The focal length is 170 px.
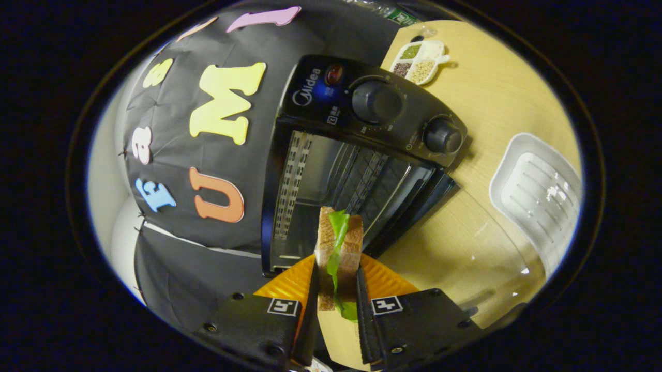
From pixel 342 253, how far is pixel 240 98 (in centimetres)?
58.2

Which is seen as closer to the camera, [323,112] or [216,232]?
[323,112]

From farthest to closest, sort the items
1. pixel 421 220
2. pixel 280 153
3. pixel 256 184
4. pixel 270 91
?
pixel 256 184
pixel 270 91
pixel 421 220
pixel 280 153

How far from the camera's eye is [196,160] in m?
0.491

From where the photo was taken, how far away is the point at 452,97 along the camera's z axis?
153 millimetres

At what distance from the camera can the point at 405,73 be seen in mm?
225

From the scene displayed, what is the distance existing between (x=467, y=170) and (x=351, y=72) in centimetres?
16.9

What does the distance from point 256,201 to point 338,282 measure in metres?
0.669

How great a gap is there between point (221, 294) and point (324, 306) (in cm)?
100.2

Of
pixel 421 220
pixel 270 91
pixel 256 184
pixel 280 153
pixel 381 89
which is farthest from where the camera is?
pixel 256 184

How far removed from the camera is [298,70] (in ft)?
0.249

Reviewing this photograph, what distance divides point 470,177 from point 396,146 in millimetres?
108

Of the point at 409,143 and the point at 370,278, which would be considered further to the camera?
the point at 409,143

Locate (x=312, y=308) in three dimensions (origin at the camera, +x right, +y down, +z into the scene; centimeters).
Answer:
(-1.1, 7.2, 6.6)

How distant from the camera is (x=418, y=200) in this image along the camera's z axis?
189 mm

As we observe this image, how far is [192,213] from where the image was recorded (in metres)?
0.633

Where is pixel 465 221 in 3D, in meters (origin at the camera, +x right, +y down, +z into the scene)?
(0.152, 0.042, 0.140)

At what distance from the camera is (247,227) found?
761 millimetres

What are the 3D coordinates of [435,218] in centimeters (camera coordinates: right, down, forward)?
(13.5, 4.3, 18.6)

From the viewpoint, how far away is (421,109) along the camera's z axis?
0.106 m

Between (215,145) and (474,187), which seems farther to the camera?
(215,145)

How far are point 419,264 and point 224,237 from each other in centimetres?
95.8

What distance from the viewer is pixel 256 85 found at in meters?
0.392
